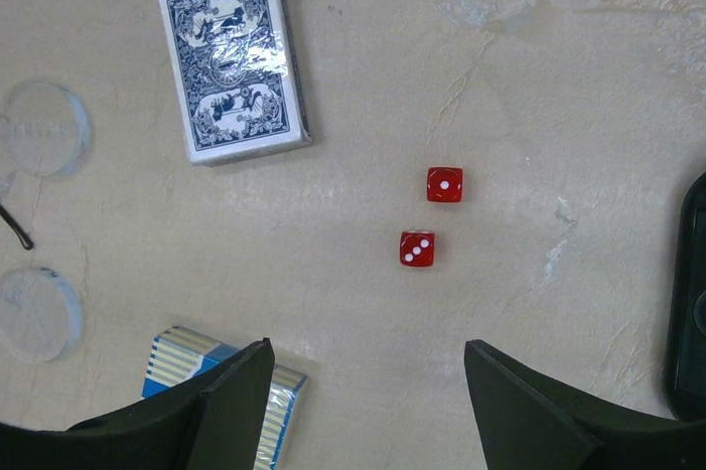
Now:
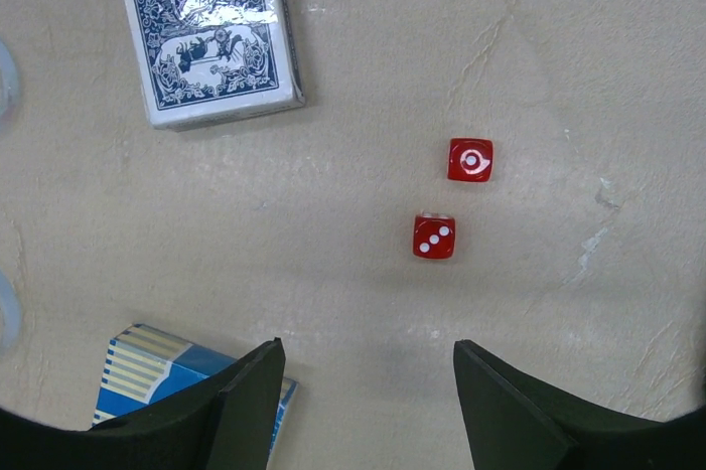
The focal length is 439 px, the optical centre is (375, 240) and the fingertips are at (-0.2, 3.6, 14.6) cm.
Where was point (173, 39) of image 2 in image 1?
[209, 96]
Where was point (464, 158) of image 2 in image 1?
[439, 183]
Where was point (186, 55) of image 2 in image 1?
[218, 108]
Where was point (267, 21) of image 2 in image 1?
[280, 80]
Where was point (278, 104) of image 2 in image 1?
[289, 143]
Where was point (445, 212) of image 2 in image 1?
[427, 228]
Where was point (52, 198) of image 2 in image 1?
[112, 223]
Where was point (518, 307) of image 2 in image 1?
[494, 309]
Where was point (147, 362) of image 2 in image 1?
[183, 356]
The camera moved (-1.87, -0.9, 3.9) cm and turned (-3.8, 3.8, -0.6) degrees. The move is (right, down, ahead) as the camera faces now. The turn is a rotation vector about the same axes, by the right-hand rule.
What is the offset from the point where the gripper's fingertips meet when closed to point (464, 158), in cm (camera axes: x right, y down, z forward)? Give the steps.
In image 1: (439, 183)
Lens distortion: small
Without the rotation = (439, 183) rotated by (3.8, -3.8, 0.6) degrees = (411, 154)
Disparity in x = 411 − 464 = -53 px
Pixels from centre = 411 − 375 = 36 px
Depth = (focal length × move right − pixels from centre × move ahead) / disparity = (439 × (-1.87) − 36 × 3.9) / (-53) = (-820.93 − 140.4) / (-53) = -961.33 / (-53) = 18.1 cm
Right of the camera = (x − centre x) × depth / focal length = (464 − 375) × 18.1 / 439 = 3.7 cm
Down from the camera = (y − centre y) × depth / focal length = (158 − 240) × 18.1 / 439 = -3.4 cm
From the fingertips = (right, down, depth) − fingertips = (3.7, -3.4, 18.1) − (-0.2, 3.6, 14.6) = (3.9, -7.0, 3.5) cm
Between the fingers? no
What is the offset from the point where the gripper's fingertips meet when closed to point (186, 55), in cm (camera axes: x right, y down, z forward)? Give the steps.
In image 1: (218, 108)
Lens distortion: small
Without the rotation = (218, 108) rotated by (3.8, -3.8, 0.6) degrees = (182, 70)
Disparity in y = 70 − 55 = 15 px
Pixels from centre = 70 − 240 = -170 px
Depth = (focal length × move down − pixels from centre × move ahead) / disparity = (439 × (-0.9) − (-170) × 3.9) / 15 = (-395.1 − (-663)) / 15 = 267.9 / 15 = 17.9 cm
Right of the camera = (x − centre x) × depth / focal length = (186 − 375) × 17.9 / 439 = -7.7 cm
Down from the camera = (y − centre y) × depth / focal length = (55 − 240) × 17.9 / 439 = -7.5 cm
From the fingertips = (right, down, depth) − fingertips = (-7.7, -7.5, 17.9) − (-0.2, 3.6, 14.6) = (-7.5, -11.1, 3.3) cm
Between the fingers? no
